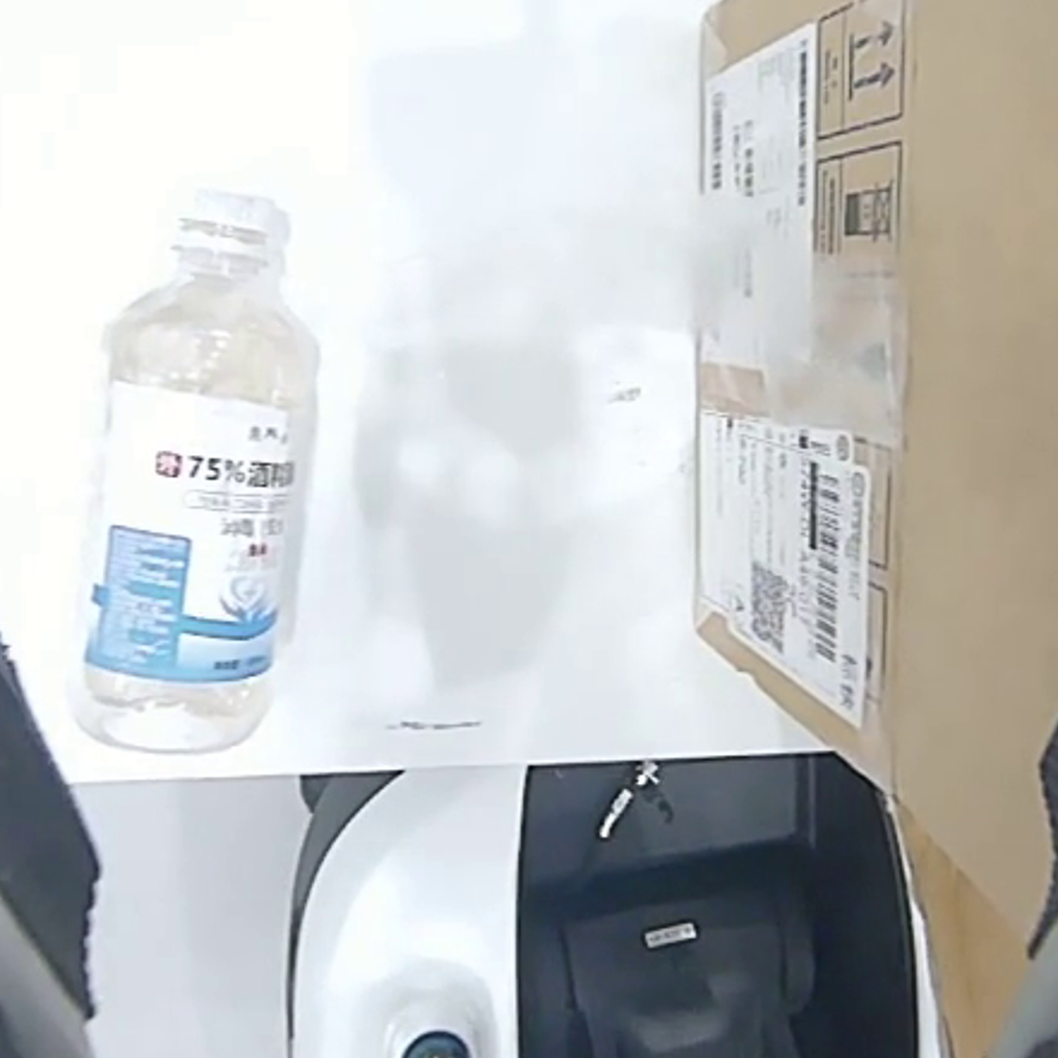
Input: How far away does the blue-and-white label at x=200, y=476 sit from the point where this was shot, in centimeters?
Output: It's about 35.2cm away.
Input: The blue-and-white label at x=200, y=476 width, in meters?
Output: Approximately 0.055m.
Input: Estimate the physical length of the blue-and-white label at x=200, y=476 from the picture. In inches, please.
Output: Around 3.5in long.
